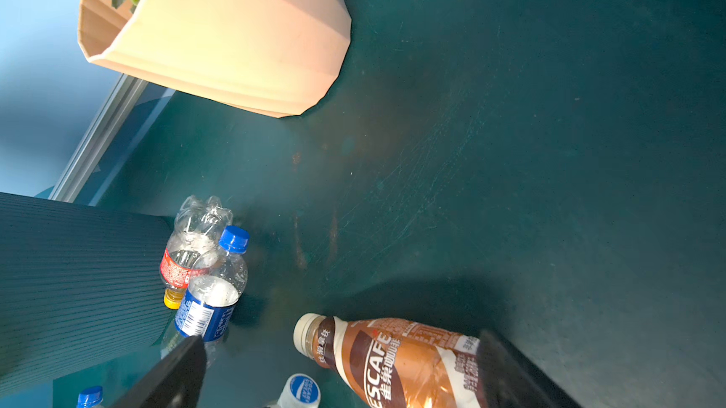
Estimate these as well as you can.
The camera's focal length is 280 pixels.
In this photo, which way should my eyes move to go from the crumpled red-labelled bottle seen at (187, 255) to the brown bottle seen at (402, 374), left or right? Right.
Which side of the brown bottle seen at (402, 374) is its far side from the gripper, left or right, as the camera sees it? Right.
